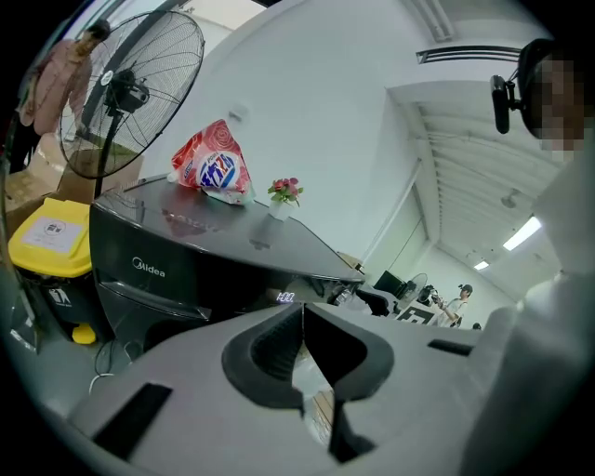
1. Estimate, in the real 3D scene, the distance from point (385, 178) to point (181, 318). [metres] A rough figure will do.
1.86 metres
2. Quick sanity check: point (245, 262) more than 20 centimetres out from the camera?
no
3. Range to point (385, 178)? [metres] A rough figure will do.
1.40 metres
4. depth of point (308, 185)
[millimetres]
1035 millimetres
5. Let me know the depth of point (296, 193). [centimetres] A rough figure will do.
49 centimetres
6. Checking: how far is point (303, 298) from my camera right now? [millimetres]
257 millimetres
